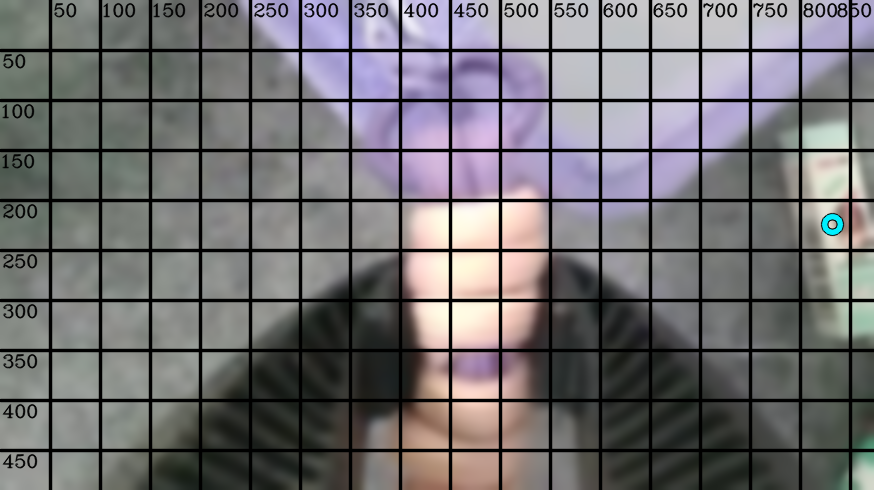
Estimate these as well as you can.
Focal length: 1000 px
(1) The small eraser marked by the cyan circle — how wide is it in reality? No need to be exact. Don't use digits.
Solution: Two centimetres.
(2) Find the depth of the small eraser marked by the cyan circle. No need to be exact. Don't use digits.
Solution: Twenty-eight centimetres.
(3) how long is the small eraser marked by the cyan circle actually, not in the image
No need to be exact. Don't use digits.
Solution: Six centimetres.
